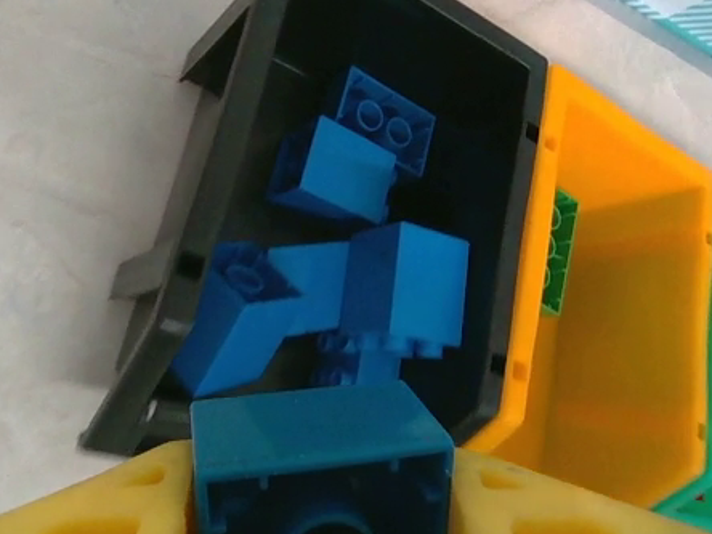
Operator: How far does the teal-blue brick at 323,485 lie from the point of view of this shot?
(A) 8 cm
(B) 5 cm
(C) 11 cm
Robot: A
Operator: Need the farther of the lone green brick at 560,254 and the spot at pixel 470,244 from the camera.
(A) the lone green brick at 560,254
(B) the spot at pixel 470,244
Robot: A
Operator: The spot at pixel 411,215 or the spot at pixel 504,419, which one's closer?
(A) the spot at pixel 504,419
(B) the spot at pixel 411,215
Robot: A
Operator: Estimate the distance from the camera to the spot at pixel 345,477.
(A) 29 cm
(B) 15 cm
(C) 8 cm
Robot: C
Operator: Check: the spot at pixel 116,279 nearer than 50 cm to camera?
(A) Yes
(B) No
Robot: A
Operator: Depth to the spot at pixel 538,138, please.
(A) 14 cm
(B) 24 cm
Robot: B
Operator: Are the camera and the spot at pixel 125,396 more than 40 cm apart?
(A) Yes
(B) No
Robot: B
